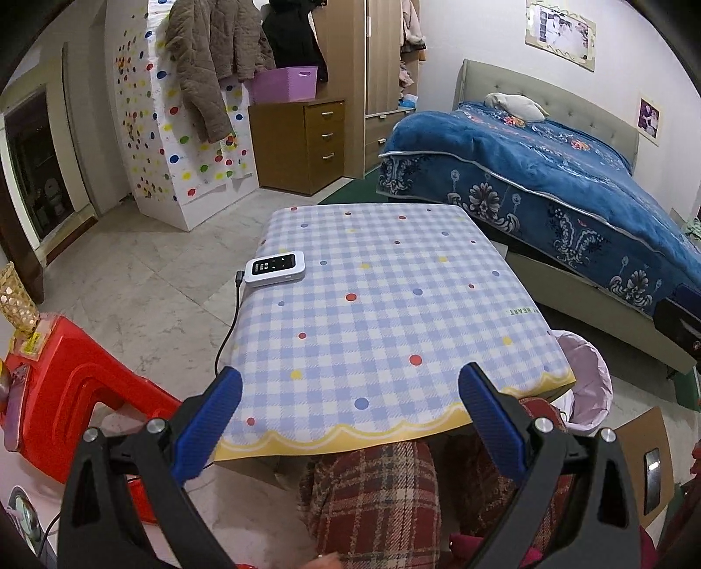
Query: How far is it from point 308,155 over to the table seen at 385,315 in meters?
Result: 1.35
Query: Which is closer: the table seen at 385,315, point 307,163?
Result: table seen at 385,315
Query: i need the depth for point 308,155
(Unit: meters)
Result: 1.38
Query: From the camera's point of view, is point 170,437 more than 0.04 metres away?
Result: Yes.
